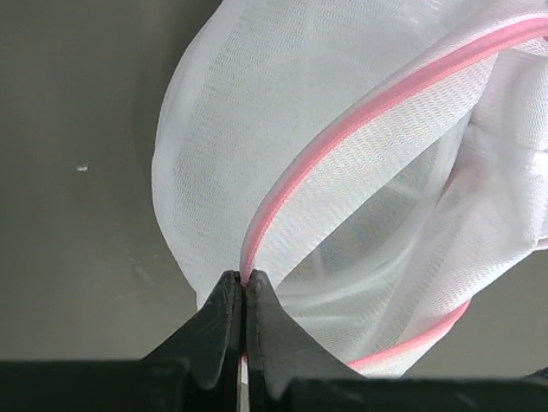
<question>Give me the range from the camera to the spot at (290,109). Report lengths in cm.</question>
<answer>18.0</answer>
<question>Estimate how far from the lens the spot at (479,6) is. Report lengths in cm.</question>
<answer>15.4</answer>
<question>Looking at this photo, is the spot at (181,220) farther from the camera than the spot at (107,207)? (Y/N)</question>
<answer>N</answer>
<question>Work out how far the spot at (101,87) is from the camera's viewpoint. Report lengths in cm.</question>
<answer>19.0</answer>
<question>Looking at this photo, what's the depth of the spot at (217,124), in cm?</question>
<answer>18.2</answer>
